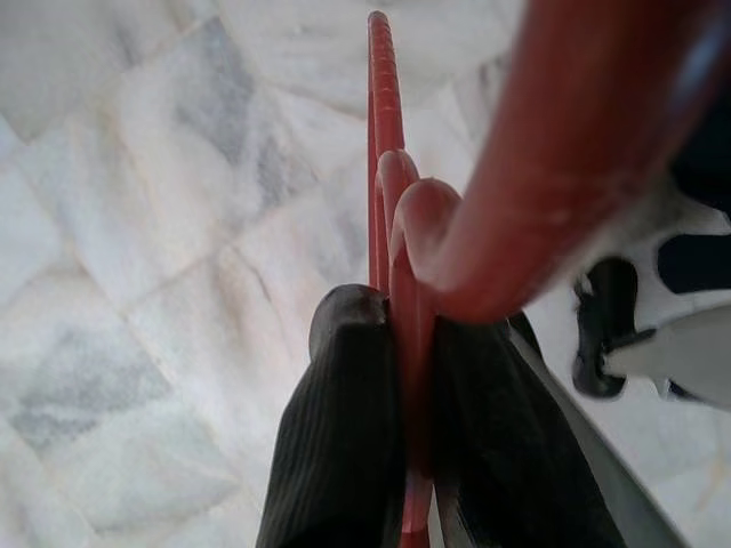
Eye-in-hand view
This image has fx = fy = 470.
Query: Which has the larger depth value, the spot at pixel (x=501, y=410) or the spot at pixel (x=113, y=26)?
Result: the spot at pixel (x=113, y=26)
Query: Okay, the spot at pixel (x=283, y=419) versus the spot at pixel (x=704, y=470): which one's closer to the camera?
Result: the spot at pixel (x=283, y=419)
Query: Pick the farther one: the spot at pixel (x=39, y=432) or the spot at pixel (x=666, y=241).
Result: the spot at pixel (x=39, y=432)
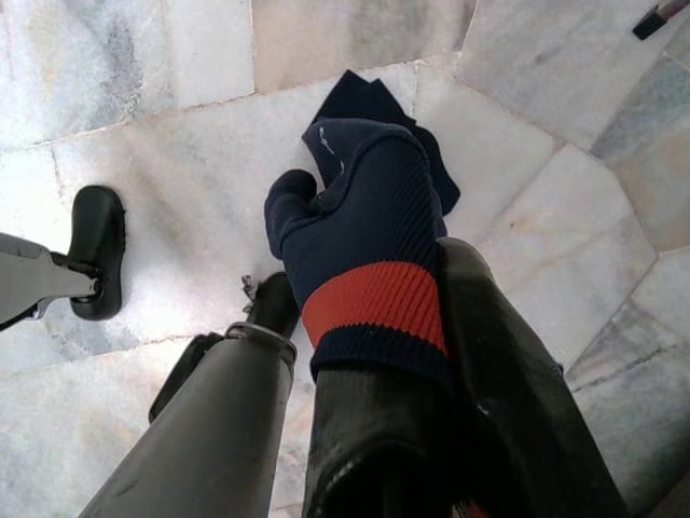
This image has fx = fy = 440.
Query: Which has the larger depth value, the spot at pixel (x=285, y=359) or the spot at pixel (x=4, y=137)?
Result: the spot at pixel (x=4, y=137)
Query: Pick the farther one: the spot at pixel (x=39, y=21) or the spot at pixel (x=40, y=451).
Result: the spot at pixel (x=40, y=451)
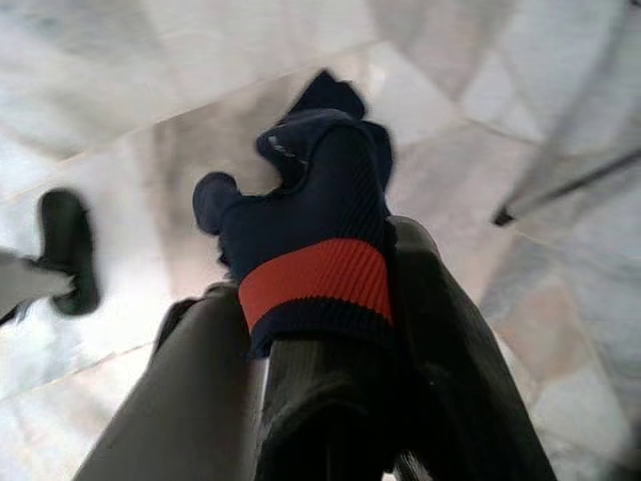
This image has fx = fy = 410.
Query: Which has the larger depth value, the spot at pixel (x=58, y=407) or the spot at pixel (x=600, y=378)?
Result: the spot at pixel (x=600, y=378)
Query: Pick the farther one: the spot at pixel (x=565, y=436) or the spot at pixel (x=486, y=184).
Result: the spot at pixel (x=565, y=436)
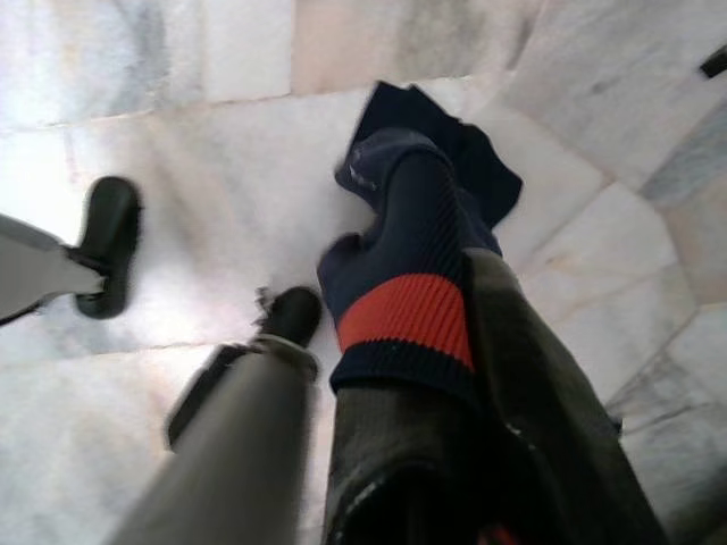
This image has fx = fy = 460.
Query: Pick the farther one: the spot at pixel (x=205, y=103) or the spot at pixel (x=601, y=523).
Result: the spot at pixel (x=205, y=103)
